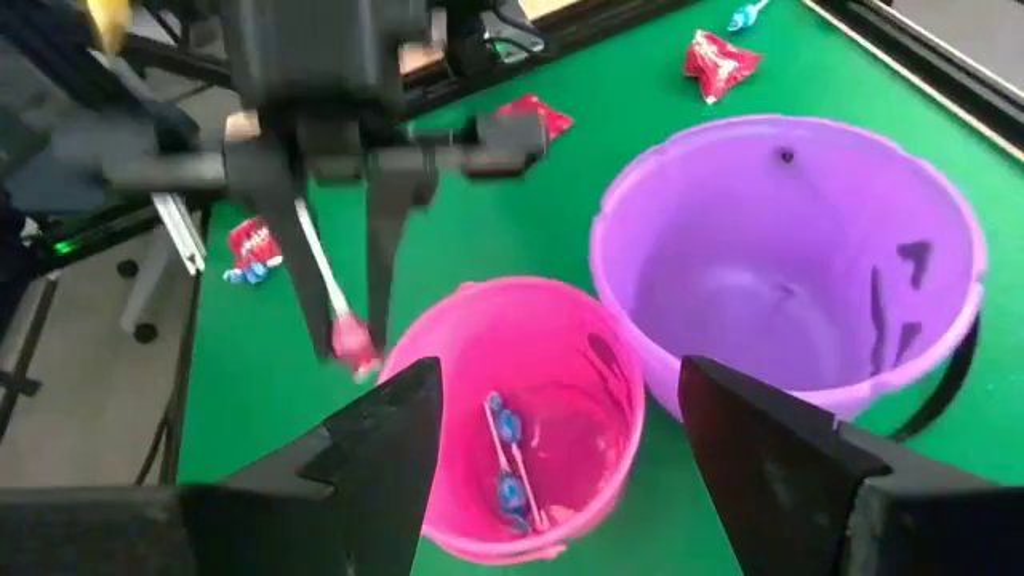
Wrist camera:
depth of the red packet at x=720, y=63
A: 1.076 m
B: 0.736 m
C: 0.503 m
C: 0.503 m
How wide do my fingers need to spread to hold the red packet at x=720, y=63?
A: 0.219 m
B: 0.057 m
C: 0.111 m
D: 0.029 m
B: 0.057 m
